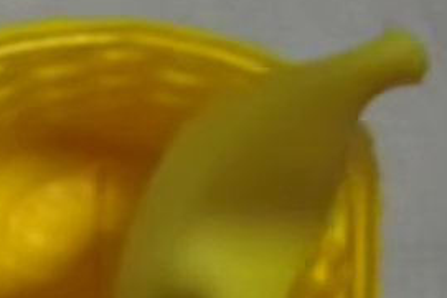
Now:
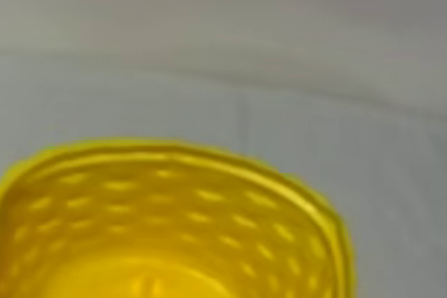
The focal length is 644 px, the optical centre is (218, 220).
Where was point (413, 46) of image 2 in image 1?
out of view
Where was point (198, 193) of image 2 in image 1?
[164, 74]
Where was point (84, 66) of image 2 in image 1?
out of view
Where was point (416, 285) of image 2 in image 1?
[436, 166]
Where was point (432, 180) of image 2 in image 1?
out of view
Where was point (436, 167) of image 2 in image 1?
out of view
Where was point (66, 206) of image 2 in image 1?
out of view
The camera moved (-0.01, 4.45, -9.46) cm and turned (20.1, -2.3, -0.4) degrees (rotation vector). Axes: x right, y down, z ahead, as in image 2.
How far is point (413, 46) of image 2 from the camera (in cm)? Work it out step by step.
Match in image 1: out of view, so can't triangulate
Depth by eye: about 44.5 cm
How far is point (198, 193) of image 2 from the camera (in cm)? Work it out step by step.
Match in image 1: (164, 74)
Lens distortion: small
Corrected for the turn = (164, 74) rotated by (-20.1, 2.3, 0.4) degrees = (191, 303)
Disparity in y = 303 - 193 = 110 px
Pixels from centre = 303 - 220 = 83 px
Depth = (focal length * move down - pixels from centre * move ahead) / disparity = (644 * 4.45 - 83 * (-9.46)) / 110 = (2865.8 - (-785.18)) / 110 = 3650.98 / 110 = 33.2 cm
